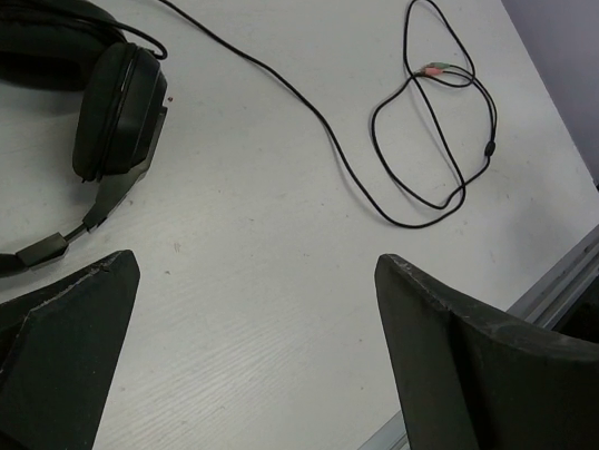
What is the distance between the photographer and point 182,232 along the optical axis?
31.5cm

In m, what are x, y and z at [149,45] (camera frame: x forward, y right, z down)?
(0.338, -0.120, -0.144)

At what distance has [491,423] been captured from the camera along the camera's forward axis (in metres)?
0.073

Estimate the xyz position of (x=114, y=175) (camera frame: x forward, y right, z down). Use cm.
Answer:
(25.4, -11.1, -3.0)

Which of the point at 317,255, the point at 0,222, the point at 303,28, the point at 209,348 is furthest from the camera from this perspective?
the point at 303,28

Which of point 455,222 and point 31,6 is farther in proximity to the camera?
point 455,222

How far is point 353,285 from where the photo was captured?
0.389 meters

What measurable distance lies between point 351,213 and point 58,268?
24.9cm

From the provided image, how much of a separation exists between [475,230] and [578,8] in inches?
17.62

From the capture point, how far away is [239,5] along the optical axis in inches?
15.72

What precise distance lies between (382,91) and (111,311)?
1.369ft

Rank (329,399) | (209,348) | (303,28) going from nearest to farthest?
(209,348) → (329,399) → (303,28)

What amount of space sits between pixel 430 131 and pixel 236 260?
29.3cm

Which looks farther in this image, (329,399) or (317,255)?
(317,255)

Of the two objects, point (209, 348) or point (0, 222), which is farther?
point (209, 348)

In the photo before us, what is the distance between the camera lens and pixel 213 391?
11.78 inches

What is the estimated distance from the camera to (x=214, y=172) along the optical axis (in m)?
0.342

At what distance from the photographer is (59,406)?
0.313 ft

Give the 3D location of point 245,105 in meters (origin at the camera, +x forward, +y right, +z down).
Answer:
(0.375, -0.047, -0.104)

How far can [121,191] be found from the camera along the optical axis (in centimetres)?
25.6

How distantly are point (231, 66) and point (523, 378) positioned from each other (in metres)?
0.364

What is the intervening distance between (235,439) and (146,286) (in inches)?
4.77

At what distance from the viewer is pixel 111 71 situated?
0.786 feet
